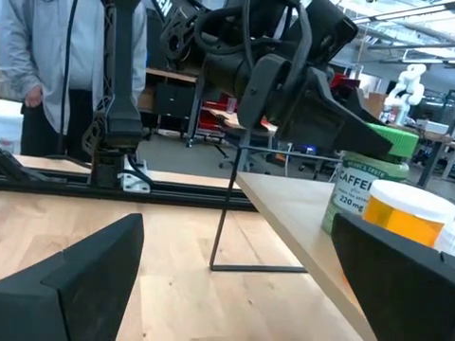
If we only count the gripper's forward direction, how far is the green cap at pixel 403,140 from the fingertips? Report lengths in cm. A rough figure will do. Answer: roughly 12 cm
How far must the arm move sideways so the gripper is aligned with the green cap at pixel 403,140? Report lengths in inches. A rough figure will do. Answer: right: 5 in
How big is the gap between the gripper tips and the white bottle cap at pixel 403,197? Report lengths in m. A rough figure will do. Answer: roughly 0.12 m
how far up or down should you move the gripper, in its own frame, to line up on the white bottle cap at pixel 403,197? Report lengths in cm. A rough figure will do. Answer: down: 2 cm
